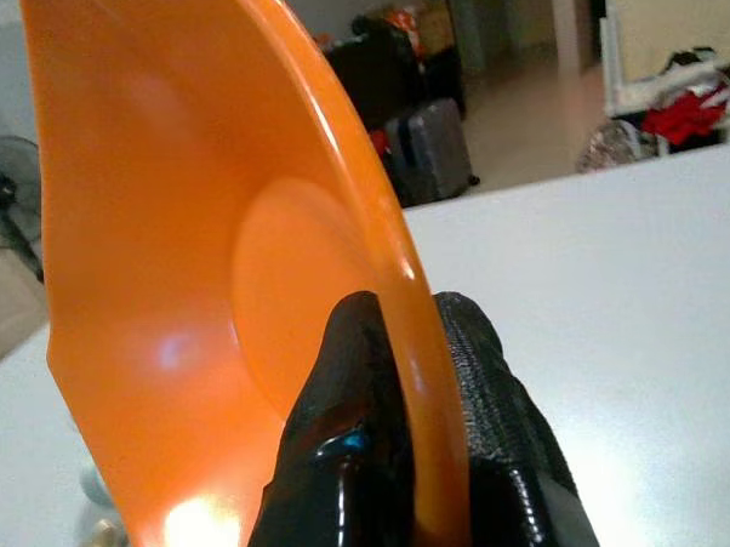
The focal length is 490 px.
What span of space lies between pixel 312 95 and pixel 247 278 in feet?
0.364

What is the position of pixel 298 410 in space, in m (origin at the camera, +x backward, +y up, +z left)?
(-0.067, -0.019, 0.009)

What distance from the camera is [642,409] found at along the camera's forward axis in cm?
30.4

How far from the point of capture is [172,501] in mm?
176

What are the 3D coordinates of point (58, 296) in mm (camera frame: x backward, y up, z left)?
(-182, -9, 115)

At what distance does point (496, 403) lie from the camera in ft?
0.208

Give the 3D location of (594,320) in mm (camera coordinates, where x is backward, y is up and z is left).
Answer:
(-392, -38, -184)

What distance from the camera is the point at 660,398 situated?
307 mm

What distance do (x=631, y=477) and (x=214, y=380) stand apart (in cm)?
22.9

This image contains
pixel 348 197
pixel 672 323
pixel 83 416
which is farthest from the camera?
pixel 672 323

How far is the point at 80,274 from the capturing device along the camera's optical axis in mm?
180

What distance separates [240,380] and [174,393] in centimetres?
2.8

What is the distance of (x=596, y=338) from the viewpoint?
37.2 centimetres

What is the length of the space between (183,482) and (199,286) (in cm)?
7.2

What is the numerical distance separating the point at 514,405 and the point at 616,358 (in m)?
0.330

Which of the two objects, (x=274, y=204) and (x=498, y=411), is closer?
(x=498, y=411)

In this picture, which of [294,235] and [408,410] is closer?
[408,410]

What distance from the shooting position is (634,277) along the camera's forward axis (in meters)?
0.422

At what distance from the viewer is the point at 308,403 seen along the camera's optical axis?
66mm

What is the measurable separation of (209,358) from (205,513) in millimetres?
54

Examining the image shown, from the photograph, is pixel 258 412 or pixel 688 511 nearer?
pixel 258 412

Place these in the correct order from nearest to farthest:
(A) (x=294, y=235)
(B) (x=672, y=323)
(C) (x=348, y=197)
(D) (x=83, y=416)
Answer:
1. (C) (x=348, y=197)
2. (A) (x=294, y=235)
3. (D) (x=83, y=416)
4. (B) (x=672, y=323)

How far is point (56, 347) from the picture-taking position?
18.7cm
